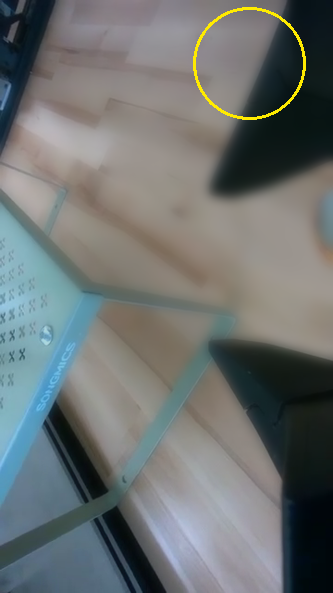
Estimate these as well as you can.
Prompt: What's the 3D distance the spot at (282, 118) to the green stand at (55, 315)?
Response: 11.2 cm.

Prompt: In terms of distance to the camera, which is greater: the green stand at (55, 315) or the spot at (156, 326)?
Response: The spot at (156, 326).

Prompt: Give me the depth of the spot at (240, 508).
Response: 22.3 cm.

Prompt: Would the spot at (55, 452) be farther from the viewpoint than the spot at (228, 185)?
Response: Yes.

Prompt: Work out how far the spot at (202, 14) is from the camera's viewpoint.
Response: 30.6 cm.

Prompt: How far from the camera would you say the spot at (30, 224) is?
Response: 16.9 cm.

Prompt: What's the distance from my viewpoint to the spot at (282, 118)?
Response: 6.6 cm.

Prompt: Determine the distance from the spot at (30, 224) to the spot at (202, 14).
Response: 30.5 cm.

